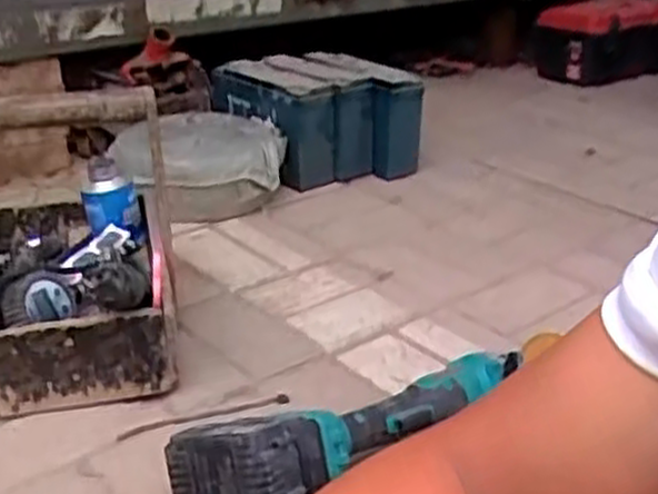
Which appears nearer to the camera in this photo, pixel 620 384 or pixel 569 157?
pixel 620 384

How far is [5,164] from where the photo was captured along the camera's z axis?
1.453 m

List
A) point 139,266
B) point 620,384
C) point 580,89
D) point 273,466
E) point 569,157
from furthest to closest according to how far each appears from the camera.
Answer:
point 580,89
point 569,157
point 139,266
point 273,466
point 620,384

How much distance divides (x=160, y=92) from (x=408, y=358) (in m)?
0.871

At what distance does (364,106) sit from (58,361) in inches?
30.23

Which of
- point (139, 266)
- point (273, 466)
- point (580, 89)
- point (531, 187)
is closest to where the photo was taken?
point (273, 466)

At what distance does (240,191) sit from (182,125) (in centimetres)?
22.5

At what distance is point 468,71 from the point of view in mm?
2300

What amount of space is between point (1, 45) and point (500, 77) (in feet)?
4.254

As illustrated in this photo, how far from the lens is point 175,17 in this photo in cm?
163.8

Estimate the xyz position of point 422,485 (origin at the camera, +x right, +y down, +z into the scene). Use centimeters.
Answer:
(3.5, 8.8, 32.6)

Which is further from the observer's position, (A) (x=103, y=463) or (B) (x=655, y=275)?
(A) (x=103, y=463)

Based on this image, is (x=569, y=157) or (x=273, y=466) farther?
(x=569, y=157)

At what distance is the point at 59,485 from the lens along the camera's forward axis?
0.805 meters

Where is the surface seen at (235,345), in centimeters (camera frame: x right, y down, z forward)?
(-10.9, 11.4, 102.6)

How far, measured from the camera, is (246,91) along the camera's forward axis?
1.564 meters

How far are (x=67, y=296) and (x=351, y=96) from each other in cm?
70.6

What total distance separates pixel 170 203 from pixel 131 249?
0.865 feet

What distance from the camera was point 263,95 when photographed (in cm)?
152.8

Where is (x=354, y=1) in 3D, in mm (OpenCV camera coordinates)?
(53, -514, 1858)

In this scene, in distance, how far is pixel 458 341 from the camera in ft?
3.374

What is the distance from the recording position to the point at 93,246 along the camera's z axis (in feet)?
3.433

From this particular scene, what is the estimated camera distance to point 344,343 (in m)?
1.042
